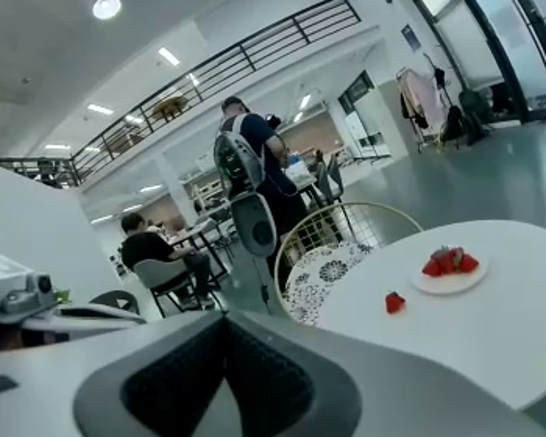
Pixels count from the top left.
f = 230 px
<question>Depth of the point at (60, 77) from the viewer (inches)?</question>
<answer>133.6 inches</answer>
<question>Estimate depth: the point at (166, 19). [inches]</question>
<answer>140.5 inches</answer>
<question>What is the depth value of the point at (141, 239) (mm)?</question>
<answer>1813 millimeters</answer>
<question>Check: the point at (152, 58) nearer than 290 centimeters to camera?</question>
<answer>No</answer>
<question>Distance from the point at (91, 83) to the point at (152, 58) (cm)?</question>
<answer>156.8 centimeters</answer>
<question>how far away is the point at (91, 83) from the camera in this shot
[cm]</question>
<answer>386.8 centimeters</answer>
